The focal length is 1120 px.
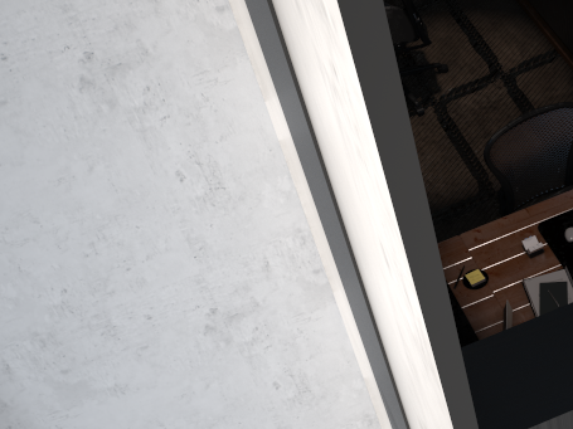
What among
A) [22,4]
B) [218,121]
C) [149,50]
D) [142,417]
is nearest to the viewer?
[22,4]

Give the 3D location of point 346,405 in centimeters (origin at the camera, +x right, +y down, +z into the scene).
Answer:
(8, 24, 141)

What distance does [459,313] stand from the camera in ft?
17.6

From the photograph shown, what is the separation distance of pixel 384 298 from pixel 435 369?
0.38 feet

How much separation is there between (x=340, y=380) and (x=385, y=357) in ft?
2.12

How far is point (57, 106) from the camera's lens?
1014mm

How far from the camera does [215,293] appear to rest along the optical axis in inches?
47.9

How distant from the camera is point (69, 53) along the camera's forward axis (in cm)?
98

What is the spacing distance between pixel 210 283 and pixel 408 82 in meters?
6.80

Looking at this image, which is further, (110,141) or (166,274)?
(166,274)

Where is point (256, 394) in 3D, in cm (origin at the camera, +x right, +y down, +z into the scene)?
(-4, 22, 135)

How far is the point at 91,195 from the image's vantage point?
3.57ft

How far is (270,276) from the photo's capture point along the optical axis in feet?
4.01

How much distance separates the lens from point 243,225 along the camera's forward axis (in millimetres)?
1165

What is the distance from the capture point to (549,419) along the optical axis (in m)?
0.88

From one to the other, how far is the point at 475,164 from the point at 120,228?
20.3ft

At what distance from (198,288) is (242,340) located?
11 centimetres

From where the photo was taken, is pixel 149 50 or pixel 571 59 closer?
pixel 149 50

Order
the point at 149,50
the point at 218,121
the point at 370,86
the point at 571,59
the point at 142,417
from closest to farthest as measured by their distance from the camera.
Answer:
the point at 370,86 → the point at 149,50 → the point at 218,121 → the point at 142,417 → the point at 571,59

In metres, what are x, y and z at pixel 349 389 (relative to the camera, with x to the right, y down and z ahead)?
(0.08, 0.22, 1.39)

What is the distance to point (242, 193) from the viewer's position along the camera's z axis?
1136 millimetres

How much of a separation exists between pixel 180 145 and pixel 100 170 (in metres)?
0.08

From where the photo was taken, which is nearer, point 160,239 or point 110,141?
point 110,141
